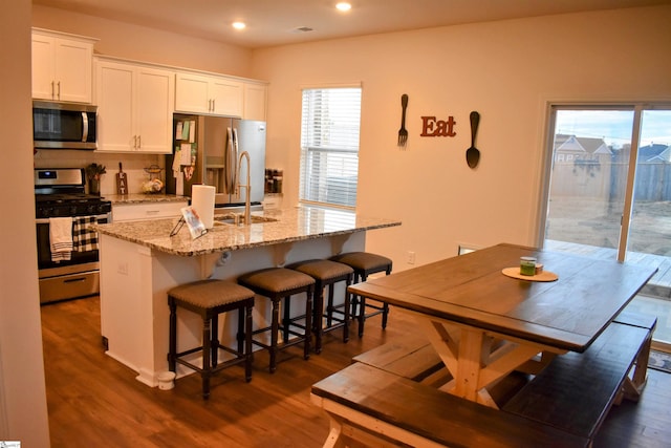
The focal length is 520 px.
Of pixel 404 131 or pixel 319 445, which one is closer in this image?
pixel 319 445

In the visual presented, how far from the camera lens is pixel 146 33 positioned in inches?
219

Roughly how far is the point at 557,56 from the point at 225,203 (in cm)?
349

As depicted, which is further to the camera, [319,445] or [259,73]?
[259,73]

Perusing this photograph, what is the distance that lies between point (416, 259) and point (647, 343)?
7.79ft

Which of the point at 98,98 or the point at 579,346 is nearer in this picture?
the point at 579,346

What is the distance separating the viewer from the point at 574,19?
425cm

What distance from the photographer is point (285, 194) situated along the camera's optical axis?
257 inches

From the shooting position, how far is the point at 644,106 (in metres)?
4.07

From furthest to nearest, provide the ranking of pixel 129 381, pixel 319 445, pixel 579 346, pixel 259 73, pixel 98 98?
pixel 259 73
pixel 98 98
pixel 129 381
pixel 319 445
pixel 579 346

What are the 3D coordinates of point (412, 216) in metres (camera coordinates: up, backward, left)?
(0.07, -5.34, -0.79)

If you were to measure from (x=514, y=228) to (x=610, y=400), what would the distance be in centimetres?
250

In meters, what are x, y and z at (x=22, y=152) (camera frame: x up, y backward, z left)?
(0.27, -1.97, 1.18)

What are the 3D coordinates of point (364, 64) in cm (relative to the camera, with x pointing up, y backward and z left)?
(169, -556, -31)

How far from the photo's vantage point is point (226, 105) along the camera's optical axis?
5.97 metres

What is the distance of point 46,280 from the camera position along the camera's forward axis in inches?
174

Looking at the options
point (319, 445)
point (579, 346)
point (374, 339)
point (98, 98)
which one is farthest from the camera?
point (98, 98)

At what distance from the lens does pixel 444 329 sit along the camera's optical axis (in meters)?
2.29

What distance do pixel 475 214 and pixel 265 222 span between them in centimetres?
206

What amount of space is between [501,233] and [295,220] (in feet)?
6.45

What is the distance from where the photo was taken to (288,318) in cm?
382

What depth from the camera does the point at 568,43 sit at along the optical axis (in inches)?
169

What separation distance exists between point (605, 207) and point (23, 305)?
13.7ft
